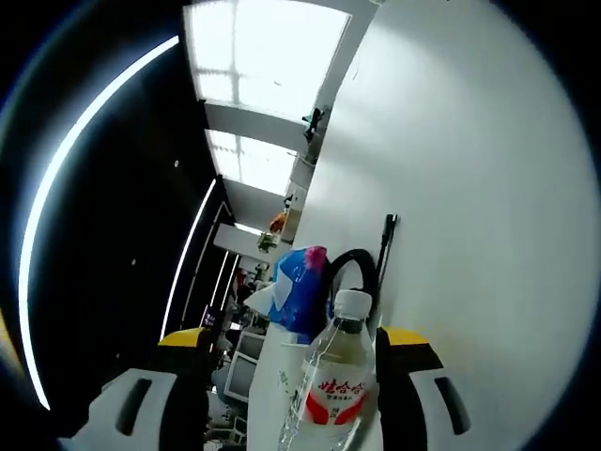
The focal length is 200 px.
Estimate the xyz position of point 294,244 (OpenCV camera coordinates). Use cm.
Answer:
(-1.5, 3.1, 100.4)

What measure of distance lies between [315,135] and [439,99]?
225.3cm

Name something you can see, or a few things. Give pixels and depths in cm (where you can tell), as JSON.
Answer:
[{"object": "blue plastic bag", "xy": [301, 291], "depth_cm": 27.8}, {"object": "clear water bottle", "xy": [335, 386]}, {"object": "white table", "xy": [469, 187]}]

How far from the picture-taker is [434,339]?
9.1 cm

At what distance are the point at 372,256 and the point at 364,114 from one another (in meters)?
0.38

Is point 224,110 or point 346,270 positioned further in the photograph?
point 224,110

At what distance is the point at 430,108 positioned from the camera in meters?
0.14

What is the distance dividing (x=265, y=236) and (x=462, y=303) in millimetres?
3617

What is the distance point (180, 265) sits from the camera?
11.943 ft

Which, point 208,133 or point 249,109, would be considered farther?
point 208,133

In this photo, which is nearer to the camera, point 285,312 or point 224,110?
point 285,312

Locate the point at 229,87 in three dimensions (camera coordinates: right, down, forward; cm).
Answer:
(-91.7, -204.3, 201.2)

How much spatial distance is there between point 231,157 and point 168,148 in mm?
1591

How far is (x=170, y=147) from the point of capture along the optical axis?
2.38 metres

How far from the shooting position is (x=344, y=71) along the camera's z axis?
1459 mm

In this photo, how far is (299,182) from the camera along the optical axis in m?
2.38

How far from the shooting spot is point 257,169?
399.8 centimetres

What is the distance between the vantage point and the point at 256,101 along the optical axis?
221.3 cm
